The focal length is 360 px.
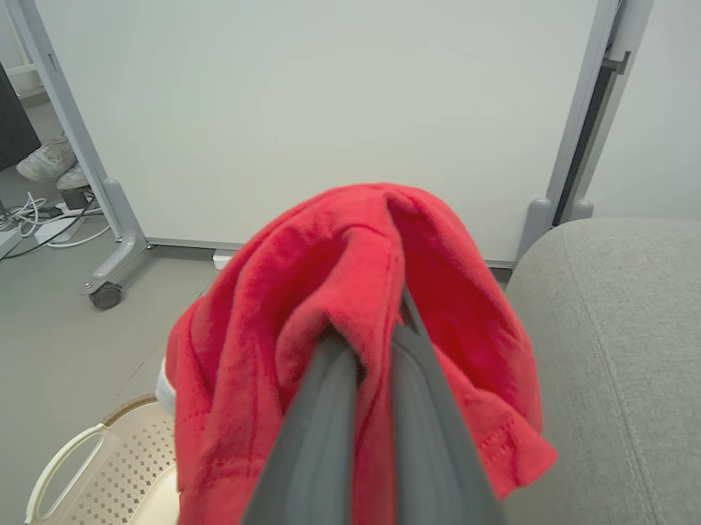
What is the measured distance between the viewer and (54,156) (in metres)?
1.329

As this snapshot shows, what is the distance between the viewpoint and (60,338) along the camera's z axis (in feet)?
2.589

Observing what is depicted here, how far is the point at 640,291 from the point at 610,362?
0.086 metres

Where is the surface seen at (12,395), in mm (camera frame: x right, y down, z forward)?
(-635, 250, 680)

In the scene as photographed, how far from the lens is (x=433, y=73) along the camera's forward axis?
0.582 metres

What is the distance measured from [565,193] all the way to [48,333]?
1.134m

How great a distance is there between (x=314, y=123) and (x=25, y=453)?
0.744 metres

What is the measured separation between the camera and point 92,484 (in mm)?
437

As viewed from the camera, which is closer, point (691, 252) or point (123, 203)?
point (691, 252)

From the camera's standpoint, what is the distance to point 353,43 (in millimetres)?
581

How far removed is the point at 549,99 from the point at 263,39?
49.3 centimetres

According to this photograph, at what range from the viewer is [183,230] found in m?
0.908

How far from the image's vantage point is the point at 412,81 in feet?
1.955

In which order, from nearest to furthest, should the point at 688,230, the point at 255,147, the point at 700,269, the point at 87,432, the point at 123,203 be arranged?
the point at 700,269 → the point at 688,230 → the point at 87,432 → the point at 255,147 → the point at 123,203

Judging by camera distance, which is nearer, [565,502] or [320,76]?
[565,502]

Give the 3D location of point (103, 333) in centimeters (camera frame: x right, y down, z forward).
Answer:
(-53.3, 15.4, 79.3)

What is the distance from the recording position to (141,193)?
0.863 m

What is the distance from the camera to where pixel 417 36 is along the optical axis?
55.4 centimetres

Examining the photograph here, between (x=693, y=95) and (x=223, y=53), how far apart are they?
79.2cm

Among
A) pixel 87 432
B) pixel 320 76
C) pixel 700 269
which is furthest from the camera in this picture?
pixel 320 76

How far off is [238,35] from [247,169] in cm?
24.9

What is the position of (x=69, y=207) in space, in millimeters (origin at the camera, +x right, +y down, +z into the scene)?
(-937, -183, 1222)

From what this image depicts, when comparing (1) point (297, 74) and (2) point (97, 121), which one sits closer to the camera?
(1) point (297, 74)
